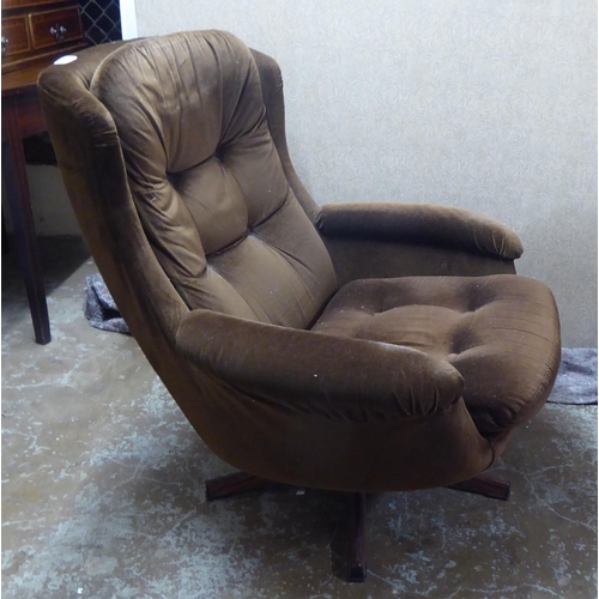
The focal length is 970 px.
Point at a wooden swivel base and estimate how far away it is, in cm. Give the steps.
Position in the image: (357, 508)
Edge pixels: (206, 498), (508, 498)
Size in pixels = 508 - 206 = 302 px
Actual size ≈ 60.5 cm
Depth = focal length · actual size / size in pixels = 970 · 60.5 / 302 = 194.3 cm
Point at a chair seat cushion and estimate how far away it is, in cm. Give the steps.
Position in the image: (464, 334)
Edge pixels: (339, 291), (557, 368)
Size in pixels = √((557 - 339)² + (368 - 291)²) = 231 px
Actual size ≈ 44.0 cm
Depth = focal length · actual size / size in pixels = 970 · 44.0 / 231 = 184.8 cm
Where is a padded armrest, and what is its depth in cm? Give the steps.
Position in the image: (318, 368)
Edge pixels: (176, 339), (459, 397)
Size in pixels = √((459 - 176)² + (397 - 339)²) = 289 px
Actual size ≈ 45.5 cm
Depth = focal length · actual size / size in pixels = 970 · 45.5 / 289 = 152.7 cm
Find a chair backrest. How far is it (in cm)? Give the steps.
Position in the image: (212, 177)
Edge pixels: (147, 38), (284, 324)
Size in pixels = √((284 - 147)² + (324 - 38)²) = 317 px
Actual size ≈ 60.3 cm
Depth = focal length · actual size / size in pixels = 970 · 60.3 / 317 = 184.5 cm
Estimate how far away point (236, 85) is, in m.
1.899
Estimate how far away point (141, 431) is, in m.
2.133
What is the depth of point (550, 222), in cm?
228.8
